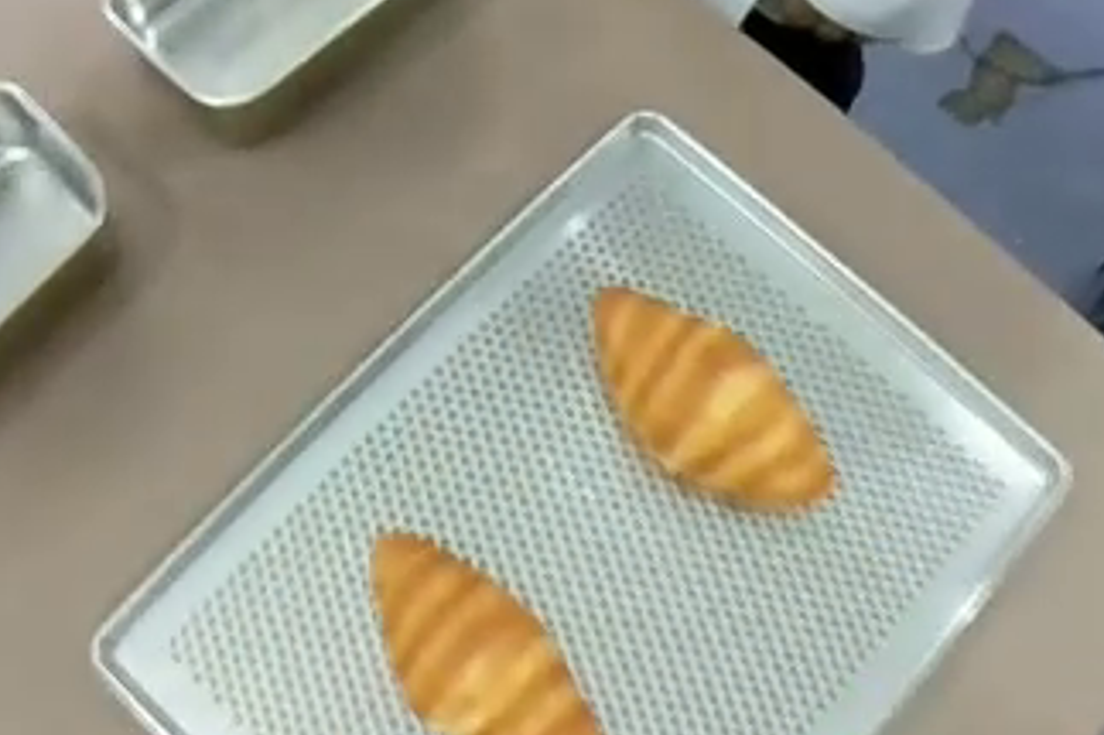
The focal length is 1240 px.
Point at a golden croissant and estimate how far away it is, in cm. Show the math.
Pixel: (483, 675)
Endpoints: (435, 726), (529, 613)
Size in pixels = √((529 − 435)² + (726 − 613)²) = 147 px
Physical size ≈ 6.5 cm
Distance = focal length × physical size ÷ size in pixels = 1240 × 6.5 ÷ 147 = 54.8 cm
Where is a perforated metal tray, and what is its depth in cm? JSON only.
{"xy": [739, 647], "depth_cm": 59.6}
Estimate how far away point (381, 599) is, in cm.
55.3
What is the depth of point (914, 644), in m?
0.61
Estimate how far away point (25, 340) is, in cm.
56.6
